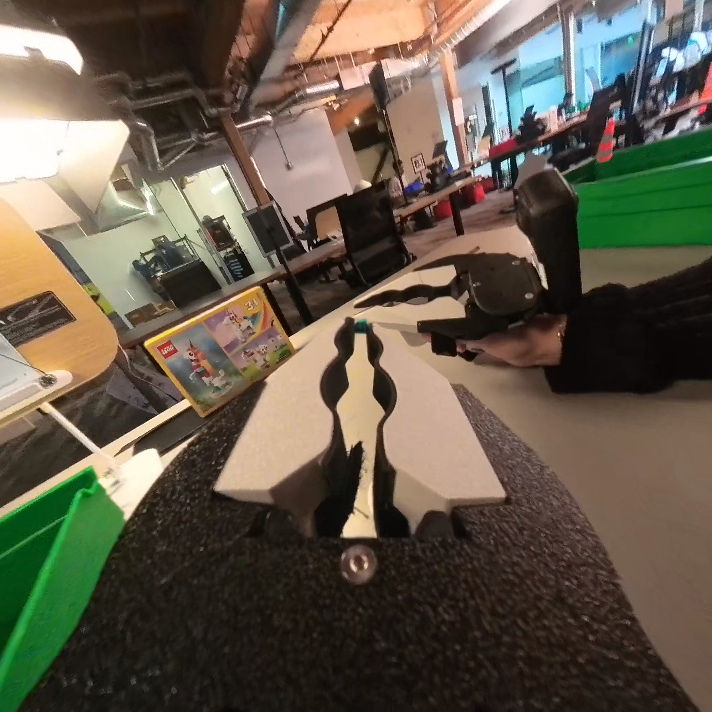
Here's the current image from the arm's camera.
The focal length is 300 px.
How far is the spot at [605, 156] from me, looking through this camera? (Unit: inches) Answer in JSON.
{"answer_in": 22.4}
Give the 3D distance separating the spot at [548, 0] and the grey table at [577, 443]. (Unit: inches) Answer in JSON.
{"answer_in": 279.2}
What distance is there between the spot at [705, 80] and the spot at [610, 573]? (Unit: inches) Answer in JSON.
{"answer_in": 251.1}
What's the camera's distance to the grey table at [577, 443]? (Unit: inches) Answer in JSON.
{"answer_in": 8.6}
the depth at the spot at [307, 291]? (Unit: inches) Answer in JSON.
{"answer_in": 182.8}
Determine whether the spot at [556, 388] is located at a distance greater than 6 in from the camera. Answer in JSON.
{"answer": true}
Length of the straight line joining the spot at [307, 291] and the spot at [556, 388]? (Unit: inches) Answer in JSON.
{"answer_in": 180.8}
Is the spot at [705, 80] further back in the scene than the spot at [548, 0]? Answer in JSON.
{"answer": false}
